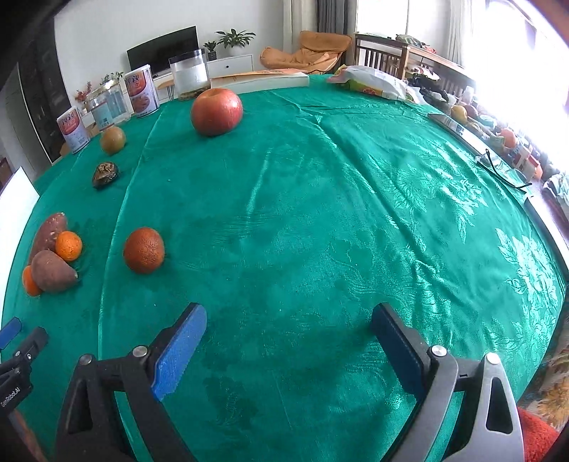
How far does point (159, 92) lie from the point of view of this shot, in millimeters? 1759 mm
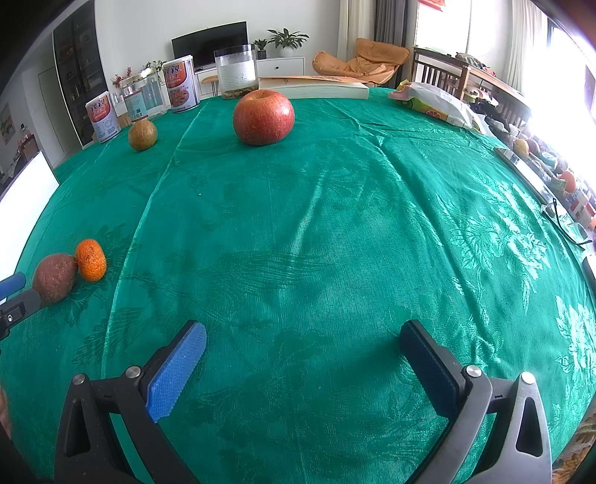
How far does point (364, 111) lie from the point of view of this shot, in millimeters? 297 mm
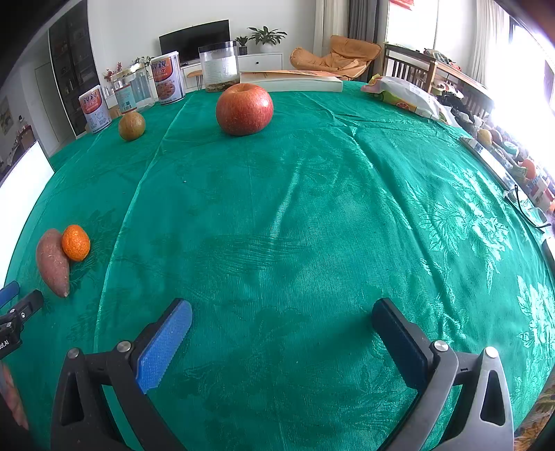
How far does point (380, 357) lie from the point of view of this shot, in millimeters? 93 mm
